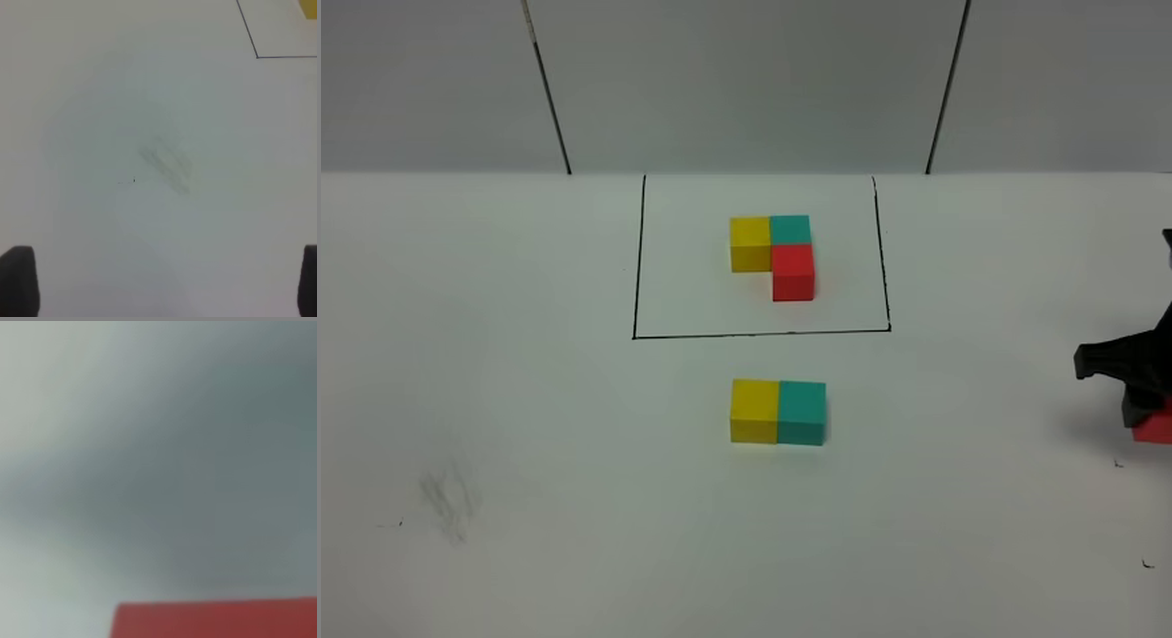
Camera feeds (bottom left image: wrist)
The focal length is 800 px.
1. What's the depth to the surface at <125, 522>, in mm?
170 millimetres
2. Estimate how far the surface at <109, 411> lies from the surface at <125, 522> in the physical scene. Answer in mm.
24 millimetres
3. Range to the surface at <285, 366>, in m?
0.162 metres
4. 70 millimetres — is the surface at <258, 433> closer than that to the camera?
No
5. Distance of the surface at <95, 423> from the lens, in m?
0.164 metres
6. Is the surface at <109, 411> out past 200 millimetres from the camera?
No
